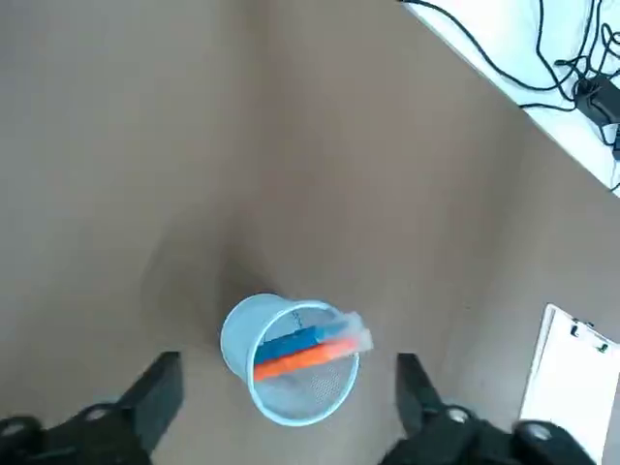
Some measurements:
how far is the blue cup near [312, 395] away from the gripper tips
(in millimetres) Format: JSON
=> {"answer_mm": 174}
